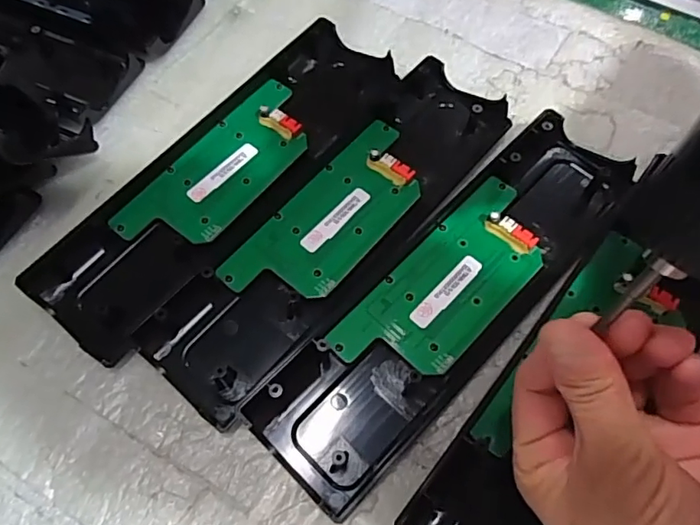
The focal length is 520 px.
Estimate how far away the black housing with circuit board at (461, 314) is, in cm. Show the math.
Edge pixels: (584, 149), (288, 473)
True size ≈ 22.9 cm
Apparent size = √((584 - 288)² + (473 - 149)²) = 439 px
Depth = focal length × true size / apparent size = 520 × 22.9 / 439 = 27.1 cm
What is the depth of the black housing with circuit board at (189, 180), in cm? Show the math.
Edge pixels: (62, 326), (349, 48)
True size ≈ 23.6 cm
Apparent size = √((349 - 62)² + (326 - 48)²) = 400 px
Depth = focal length × true size / apparent size = 520 × 23.6 / 400 = 30.7 cm
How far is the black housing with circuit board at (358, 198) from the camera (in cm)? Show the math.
Edge pixels: (176, 390), (471, 94)
True size ≈ 23.5 cm
Apparent size = √((471 - 176)² + (390 - 94)²) = 418 px
Depth = focal length × true size / apparent size = 520 × 23.5 / 418 = 29.2 cm
